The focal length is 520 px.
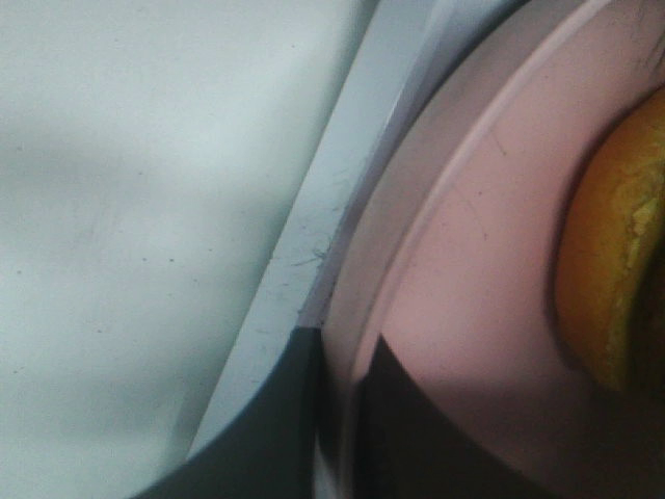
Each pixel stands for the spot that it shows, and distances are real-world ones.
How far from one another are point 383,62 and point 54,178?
0.353 ft

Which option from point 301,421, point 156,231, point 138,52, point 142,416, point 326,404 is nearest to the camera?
point 301,421

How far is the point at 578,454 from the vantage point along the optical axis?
0.525 feet

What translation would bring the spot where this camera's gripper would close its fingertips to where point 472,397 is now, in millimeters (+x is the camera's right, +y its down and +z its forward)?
(37, 14, 20)

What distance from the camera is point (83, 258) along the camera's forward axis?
0.173 m

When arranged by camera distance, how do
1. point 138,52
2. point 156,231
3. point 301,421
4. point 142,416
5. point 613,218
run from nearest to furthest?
point 301,421, point 613,218, point 138,52, point 156,231, point 142,416

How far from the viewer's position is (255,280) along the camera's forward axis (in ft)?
0.691

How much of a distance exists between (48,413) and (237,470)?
0.501 feet

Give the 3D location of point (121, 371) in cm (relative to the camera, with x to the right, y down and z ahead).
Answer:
(-7.9, 5.3, 19.4)

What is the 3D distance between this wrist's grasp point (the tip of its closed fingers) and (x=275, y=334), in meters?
0.051

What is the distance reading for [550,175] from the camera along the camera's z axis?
13.1cm

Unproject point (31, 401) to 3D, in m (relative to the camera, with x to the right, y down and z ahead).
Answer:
(-0.103, 0.059, 0.180)

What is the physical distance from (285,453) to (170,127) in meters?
0.132

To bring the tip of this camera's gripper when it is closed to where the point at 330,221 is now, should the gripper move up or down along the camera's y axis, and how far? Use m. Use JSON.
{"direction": "up", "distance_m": 0.034}

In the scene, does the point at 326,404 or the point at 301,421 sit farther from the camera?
the point at 326,404

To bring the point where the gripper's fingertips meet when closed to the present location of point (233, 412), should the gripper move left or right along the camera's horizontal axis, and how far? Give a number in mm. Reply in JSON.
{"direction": "left", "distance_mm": 34}

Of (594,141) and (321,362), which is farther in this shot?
(594,141)

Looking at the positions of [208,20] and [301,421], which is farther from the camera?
[208,20]

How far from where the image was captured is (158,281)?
0.190 meters

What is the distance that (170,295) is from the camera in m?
0.195

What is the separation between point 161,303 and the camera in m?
0.194

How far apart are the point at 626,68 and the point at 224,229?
0.449 ft

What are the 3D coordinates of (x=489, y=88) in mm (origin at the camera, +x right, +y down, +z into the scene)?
(26, -23, 85)

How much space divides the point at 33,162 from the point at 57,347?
0.064 metres

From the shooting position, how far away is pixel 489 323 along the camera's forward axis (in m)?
0.138

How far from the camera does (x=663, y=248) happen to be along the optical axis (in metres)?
0.128

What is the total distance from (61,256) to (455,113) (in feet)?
0.452
